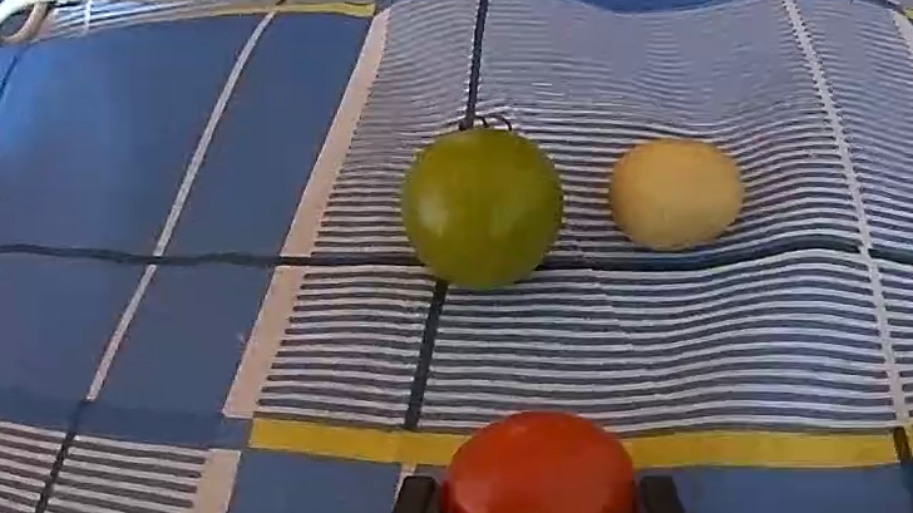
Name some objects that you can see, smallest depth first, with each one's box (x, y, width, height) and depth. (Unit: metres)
green lime: [401, 127, 162, 161]; 0.149 m
small beige potato: [608, 138, 134, 113]; 0.157 m

